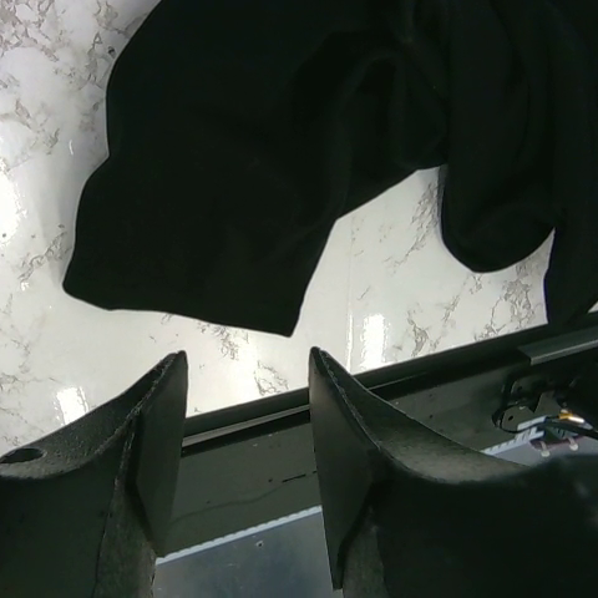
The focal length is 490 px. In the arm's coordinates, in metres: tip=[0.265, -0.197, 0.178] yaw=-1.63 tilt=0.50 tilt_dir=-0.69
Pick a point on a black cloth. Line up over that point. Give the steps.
Black cloth: pixel (262, 115)
Going straight down, the gripper lands at: (169, 221)
Gap right in the picture ≈ 0.049 m
Gap up in the picture ≈ 0.056 m
Picture right, in the arm's axes = (cos(yaw), sin(yaw)) = (cos(-1.63), sin(-1.63)) = (-0.059, -0.998)
Picture up, in the arm's axes = (-sin(yaw), cos(yaw)) = (0.998, -0.059)
Move = gap right × picture right + gap up × picture up = 0.049 × (-0.059, -0.998) + 0.056 × (0.998, -0.059) = (0.053, -0.052) m
Target = tip + move = (0.265, -0.197) + (0.053, -0.052) = (0.318, -0.249) m
Distance to move = √(0.053² + (-0.052)²) = 0.074 m
Lined up before moving (within 0.02 m)? 0.074 ≥ 0.02, so no
